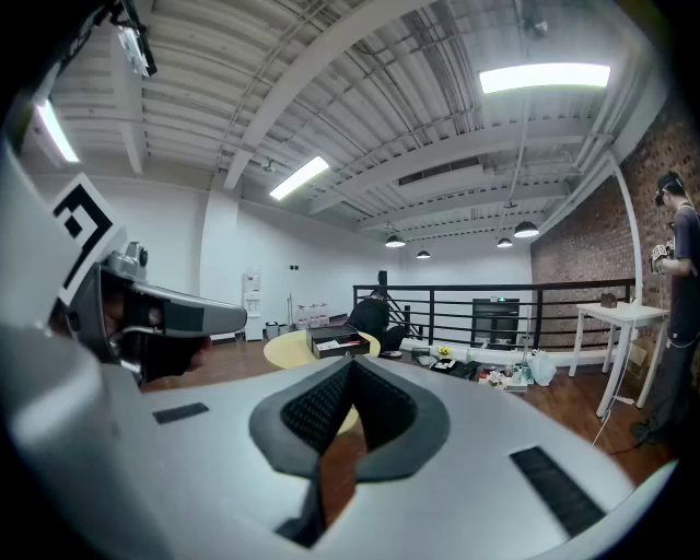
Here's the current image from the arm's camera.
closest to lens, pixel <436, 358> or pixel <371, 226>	pixel <436, 358>
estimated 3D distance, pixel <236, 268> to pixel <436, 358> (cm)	345
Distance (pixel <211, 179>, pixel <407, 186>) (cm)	340
